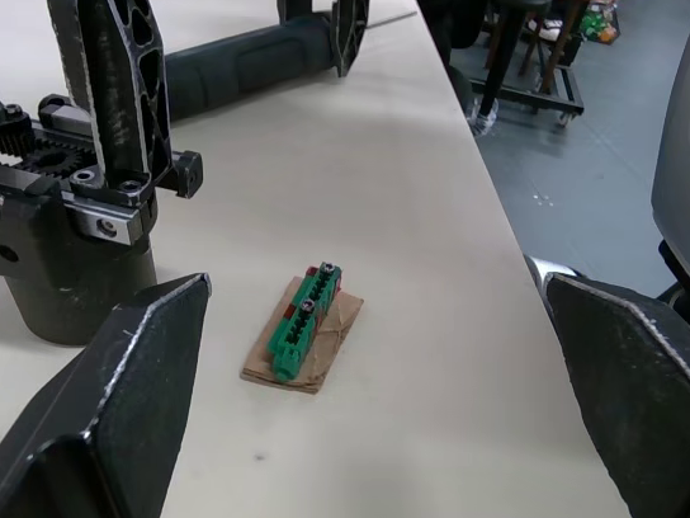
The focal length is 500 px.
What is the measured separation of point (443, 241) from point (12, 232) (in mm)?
175

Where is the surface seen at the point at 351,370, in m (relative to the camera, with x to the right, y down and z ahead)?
(0.002, 0.040, 0.179)

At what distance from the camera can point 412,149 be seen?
30.6 centimetres

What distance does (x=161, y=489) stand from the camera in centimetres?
7.4

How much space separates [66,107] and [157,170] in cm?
4.7

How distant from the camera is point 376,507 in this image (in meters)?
0.14

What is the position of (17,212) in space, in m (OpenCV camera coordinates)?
(-0.084, -0.012, 0.126)

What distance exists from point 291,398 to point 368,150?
17.4 cm

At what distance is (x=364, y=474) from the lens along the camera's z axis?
148 mm

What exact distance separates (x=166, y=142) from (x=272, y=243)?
0.08 meters

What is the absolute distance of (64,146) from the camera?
0.16m

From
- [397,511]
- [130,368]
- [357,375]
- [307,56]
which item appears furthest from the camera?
[307,56]

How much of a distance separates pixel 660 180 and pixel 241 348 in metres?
0.24

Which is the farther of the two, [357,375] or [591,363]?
[357,375]

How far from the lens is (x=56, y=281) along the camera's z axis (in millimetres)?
142

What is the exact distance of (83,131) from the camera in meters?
0.16

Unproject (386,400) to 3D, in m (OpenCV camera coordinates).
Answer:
(0.014, 0.048, 0.170)

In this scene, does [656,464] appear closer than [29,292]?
Yes

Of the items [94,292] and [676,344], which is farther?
[94,292]

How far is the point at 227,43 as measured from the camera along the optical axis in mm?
294

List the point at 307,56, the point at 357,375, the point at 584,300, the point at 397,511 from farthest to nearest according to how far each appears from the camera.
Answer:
the point at 307,56
the point at 357,375
the point at 397,511
the point at 584,300

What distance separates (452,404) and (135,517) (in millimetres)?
126

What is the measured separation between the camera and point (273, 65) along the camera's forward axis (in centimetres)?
31.3
